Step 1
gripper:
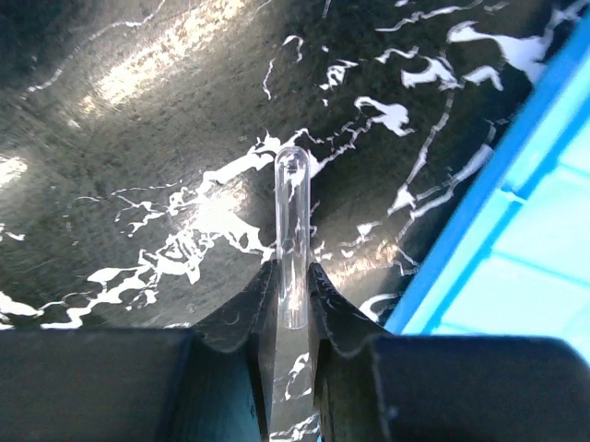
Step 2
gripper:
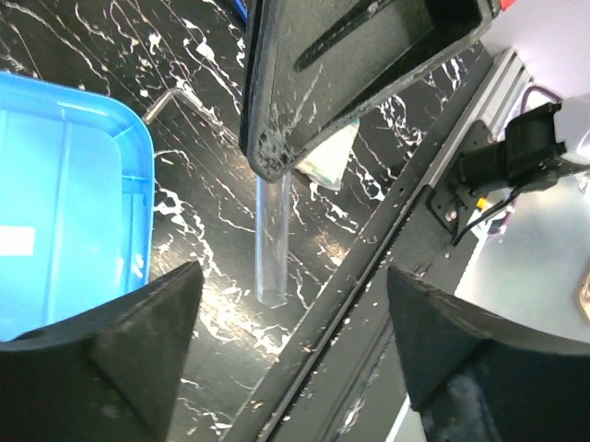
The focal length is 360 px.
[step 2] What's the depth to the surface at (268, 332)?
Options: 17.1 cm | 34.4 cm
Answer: 34.4 cm
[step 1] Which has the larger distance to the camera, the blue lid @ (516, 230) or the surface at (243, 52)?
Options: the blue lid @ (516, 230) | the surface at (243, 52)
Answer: the blue lid @ (516, 230)
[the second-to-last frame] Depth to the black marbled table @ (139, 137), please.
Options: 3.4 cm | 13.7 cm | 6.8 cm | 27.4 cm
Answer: 13.7 cm
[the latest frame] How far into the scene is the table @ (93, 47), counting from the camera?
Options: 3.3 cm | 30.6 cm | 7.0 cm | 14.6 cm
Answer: 30.6 cm
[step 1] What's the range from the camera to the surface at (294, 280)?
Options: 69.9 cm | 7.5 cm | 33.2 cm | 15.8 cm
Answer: 15.8 cm
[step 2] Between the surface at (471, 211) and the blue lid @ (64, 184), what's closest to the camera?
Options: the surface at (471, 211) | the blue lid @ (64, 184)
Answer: the blue lid @ (64, 184)
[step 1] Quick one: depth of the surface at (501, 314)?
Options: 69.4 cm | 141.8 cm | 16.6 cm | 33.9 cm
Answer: 16.6 cm
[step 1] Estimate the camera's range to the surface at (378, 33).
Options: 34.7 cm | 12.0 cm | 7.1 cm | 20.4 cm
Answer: 12.0 cm
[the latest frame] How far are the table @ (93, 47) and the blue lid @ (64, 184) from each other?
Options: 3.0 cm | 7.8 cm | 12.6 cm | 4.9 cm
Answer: 12.6 cm
